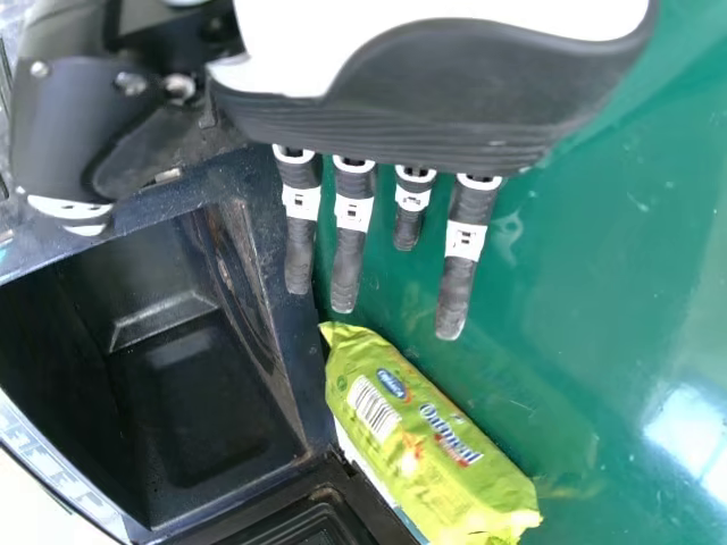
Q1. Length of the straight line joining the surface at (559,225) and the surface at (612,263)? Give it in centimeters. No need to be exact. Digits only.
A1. 2

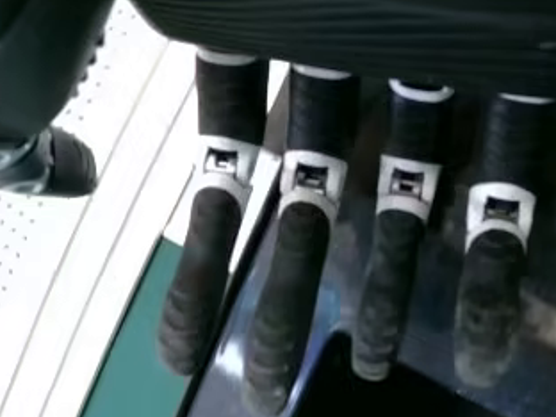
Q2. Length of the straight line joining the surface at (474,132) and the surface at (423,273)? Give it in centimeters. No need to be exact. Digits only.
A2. 4

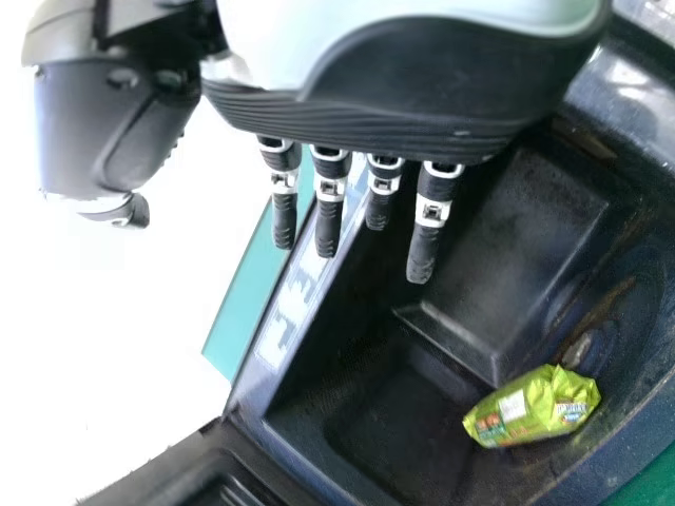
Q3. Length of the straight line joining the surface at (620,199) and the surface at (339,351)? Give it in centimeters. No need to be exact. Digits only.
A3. 34

